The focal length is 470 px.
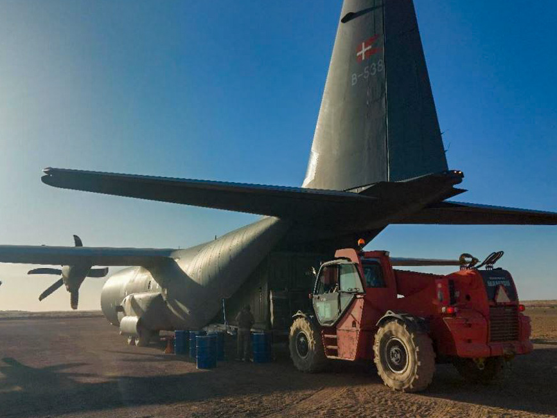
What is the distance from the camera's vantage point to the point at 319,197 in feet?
35.7

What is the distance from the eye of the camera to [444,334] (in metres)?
8.81

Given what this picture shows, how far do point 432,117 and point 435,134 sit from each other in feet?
1.30

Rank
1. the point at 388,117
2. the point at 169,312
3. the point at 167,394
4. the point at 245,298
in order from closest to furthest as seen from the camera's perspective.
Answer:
the point at 167,394
the point at 388,117
the point at 245,298
the point at 169,312

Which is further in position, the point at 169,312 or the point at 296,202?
the point at 169,312

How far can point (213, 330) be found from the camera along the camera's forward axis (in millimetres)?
15916

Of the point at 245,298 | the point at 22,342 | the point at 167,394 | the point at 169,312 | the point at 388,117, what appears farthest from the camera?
the point at 22,342

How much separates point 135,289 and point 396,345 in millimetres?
15272

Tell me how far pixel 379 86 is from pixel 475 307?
528cm

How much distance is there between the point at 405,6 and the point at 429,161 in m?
3.69

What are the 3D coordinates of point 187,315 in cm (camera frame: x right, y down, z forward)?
(-320, 375, 1634)

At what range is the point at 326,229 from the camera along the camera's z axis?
1354cm

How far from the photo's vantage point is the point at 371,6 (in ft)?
37.4

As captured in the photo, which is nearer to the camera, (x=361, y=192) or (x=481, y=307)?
(x=481, y=307)

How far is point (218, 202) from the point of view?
10.3 m

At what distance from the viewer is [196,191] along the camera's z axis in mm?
9762

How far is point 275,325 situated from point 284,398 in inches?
210

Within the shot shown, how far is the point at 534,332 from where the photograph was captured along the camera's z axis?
23950 millimetres

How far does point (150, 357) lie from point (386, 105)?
1047cm

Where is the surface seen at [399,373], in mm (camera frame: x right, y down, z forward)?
(2174, 2970, 8621)

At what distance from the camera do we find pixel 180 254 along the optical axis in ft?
60.3

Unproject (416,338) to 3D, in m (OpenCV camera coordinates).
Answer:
(2.36, 2.23, 8.22)

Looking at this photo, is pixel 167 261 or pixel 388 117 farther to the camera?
pixel 167 261
